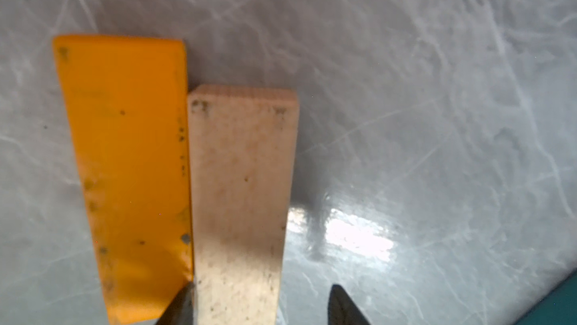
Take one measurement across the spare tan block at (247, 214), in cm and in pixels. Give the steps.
Real span ≈ 2.8 cm
Endpoints: (192, 212), (287, 217)
Span in pixels = √((287 − 192)² + (217 − 212)²) = 95 px
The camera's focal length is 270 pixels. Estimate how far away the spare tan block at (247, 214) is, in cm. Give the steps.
Depth = focal length × real span ÷ span in pixels = 270 × 2.8 ÷ 95 = 8.0 cm
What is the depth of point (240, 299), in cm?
9.3
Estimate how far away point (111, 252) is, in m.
0.084
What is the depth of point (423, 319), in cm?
11.6
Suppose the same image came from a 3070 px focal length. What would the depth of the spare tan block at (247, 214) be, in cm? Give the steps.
Depth = focal length × real span ÷ span in pixels = 3070 × 2.8 ÷ 95 = 90.5 cm
